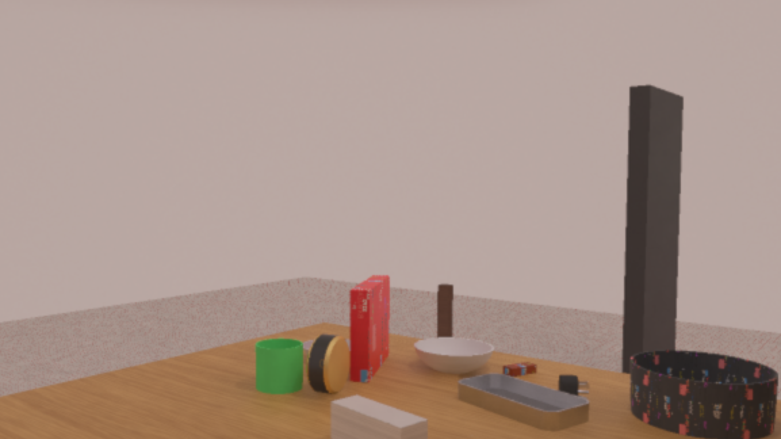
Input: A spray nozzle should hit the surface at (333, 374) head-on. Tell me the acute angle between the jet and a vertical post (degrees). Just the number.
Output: 89
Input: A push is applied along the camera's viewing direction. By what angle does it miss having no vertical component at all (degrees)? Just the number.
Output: 3
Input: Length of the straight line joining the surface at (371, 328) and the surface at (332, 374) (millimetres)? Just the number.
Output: 123
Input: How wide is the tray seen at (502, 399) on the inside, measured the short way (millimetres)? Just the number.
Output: 82
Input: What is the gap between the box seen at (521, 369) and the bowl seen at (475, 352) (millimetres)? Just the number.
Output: 24
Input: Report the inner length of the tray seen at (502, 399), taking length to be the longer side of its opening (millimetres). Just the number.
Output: 168
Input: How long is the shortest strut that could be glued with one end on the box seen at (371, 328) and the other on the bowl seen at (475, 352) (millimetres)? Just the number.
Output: 55
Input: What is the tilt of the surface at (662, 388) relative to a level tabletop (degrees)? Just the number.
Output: 89
